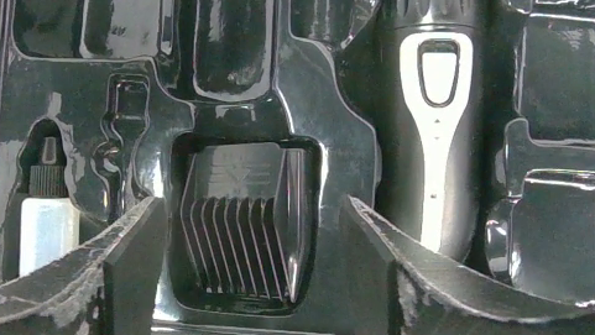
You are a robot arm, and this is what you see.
how much left or right till im lined up with the small bottle at (51, 215)
Answer: left 2.9 inches
how far forward along the tool axis is the small bottle at (51, 215) relative to the finger tips
Answer: about 0.5 inches
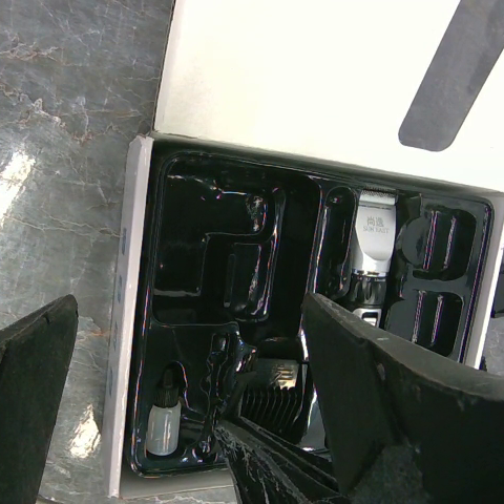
how much left or right till im lined up with the lid at (405, 88)
Answer: right 4.8 inches
how far forward along the tool axis is the lid at (405, 88) relative to the finger tips
Answer: about 5.4 inches
